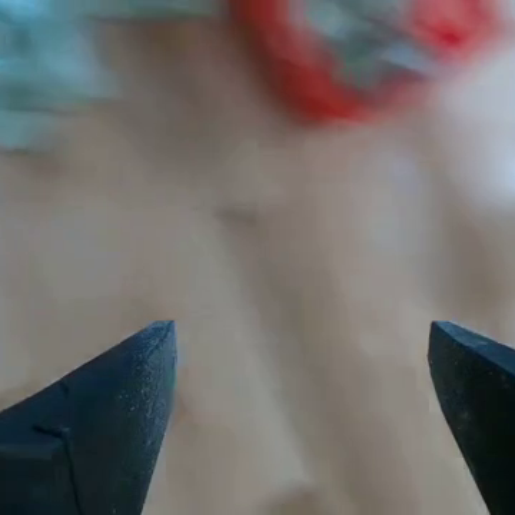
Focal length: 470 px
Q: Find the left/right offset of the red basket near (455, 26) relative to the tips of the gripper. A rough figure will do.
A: Close to 9 cm to the right.
